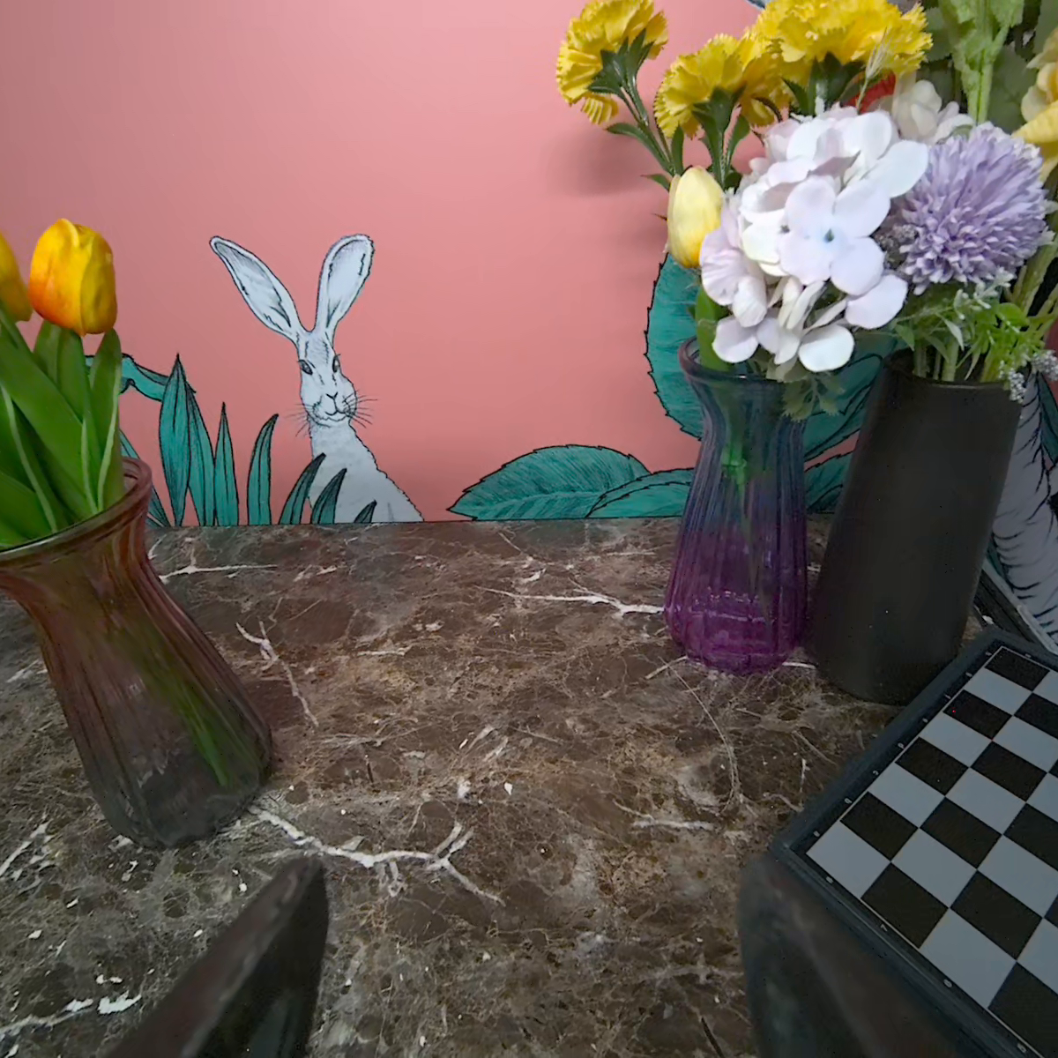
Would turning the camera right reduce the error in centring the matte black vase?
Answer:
yes
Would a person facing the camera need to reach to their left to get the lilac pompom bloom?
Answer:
yes
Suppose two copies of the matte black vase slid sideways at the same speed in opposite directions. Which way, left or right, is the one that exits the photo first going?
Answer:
right
